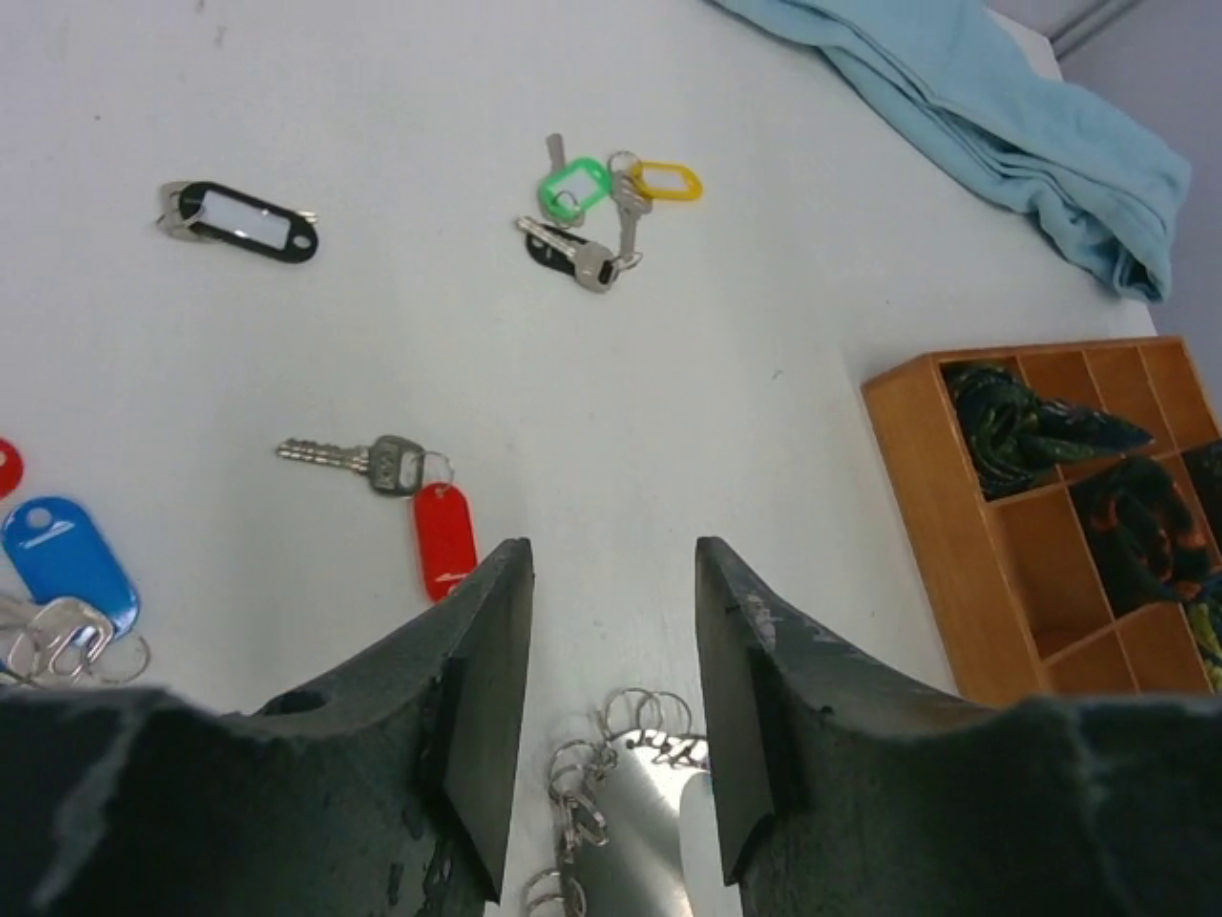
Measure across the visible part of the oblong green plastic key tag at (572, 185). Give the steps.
Actual span ~ 2.3 cm
Opposite edges: (562, 169), (588, 209)
Apparent span = sqrt((588 - 562)**2 + (209 - 169)**2) = 48 px
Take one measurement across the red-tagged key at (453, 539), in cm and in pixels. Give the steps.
Actual span ~ 2.1 cm
Opposite edges: (419, 544), (474, 537)
Apparent span = sqrt((474 - 419)**2 + (544 - 537)**2) = 55 px
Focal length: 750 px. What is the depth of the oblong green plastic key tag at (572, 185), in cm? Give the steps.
Distance from the camera = focal length * actual span / apparent span = 750 * 2.3 / 48 = 35.9 cm
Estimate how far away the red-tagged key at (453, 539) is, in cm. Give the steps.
Distance from the camera = focal length * actual span / apparent span = 750 * 2.1 / 55 = 28.6 cm
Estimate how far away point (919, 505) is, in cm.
41.6
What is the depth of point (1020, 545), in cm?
45.7
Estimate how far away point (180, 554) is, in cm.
23.9
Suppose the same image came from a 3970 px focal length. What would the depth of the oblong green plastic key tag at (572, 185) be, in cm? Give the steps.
Distance from the camera = focal length * actual span / apparent span = 3970 * 2.3 / 48 = 190.2 cm
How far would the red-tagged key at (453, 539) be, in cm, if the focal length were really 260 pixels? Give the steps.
Distance from the camera = focal length * actual span / apparent span = 260 * 2.1 / 55 = 9.9 cm
